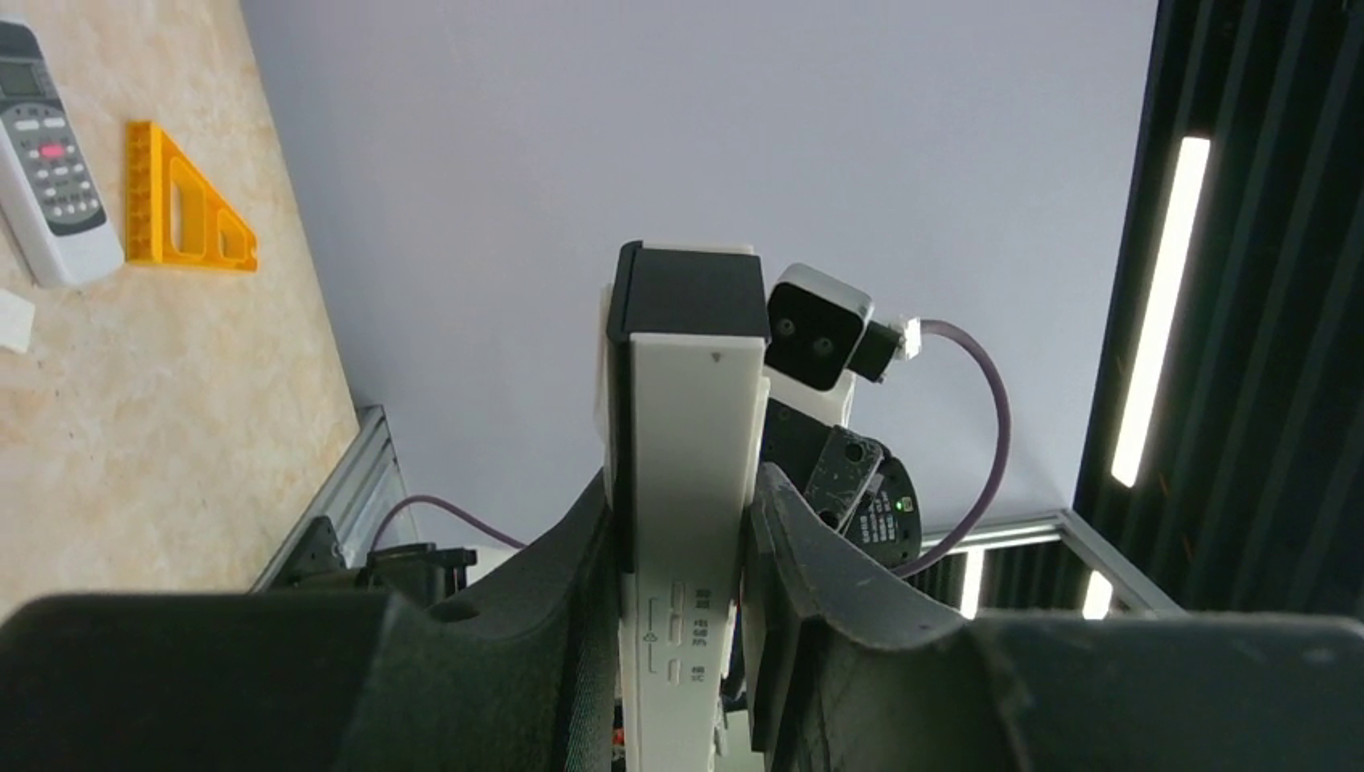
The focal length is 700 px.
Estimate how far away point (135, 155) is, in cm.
44.8
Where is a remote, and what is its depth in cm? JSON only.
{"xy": [49, 193], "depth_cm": 35.9}
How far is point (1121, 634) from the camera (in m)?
0.035
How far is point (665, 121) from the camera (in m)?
0.748
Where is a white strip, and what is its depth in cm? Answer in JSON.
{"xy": [1191, 164], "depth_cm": 210.6}
